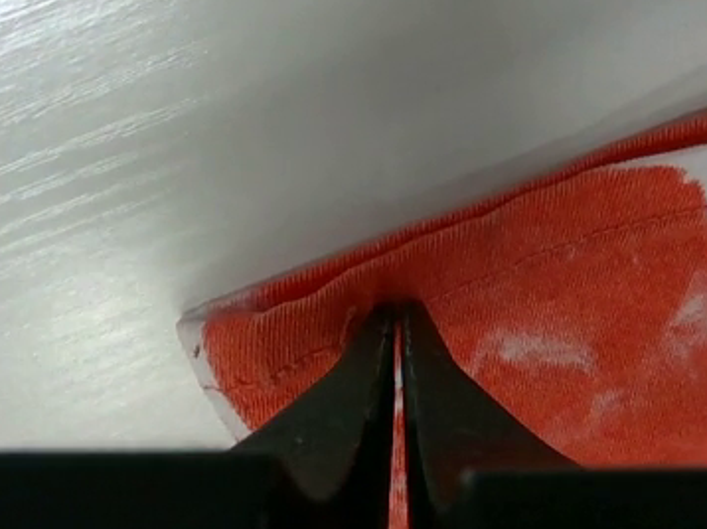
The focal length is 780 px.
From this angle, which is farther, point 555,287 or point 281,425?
point 555,287

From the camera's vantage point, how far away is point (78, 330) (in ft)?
0.476

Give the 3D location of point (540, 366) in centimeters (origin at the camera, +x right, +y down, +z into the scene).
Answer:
(3.8, 2.1, 15.7)

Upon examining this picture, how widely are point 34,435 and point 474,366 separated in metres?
0.086

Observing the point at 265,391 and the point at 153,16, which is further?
the point at 265,391

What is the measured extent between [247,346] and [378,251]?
0.098 ft

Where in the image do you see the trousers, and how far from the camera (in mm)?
(686, 281), 155 mm

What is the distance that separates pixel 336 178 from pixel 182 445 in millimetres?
64

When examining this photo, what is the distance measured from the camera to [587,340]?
15.7 cm

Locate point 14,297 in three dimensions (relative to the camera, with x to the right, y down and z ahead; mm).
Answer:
(-60, 6, 140)

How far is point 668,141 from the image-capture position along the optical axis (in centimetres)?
14.4

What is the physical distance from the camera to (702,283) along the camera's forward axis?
0.510ft

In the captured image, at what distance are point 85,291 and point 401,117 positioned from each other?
0.211ft

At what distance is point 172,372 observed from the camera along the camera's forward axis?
15.2 cm

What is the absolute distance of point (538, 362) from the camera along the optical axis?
0.157 m

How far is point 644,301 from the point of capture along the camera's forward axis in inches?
6.09

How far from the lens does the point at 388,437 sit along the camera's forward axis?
0.281 ft

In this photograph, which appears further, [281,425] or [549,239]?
[549,239]
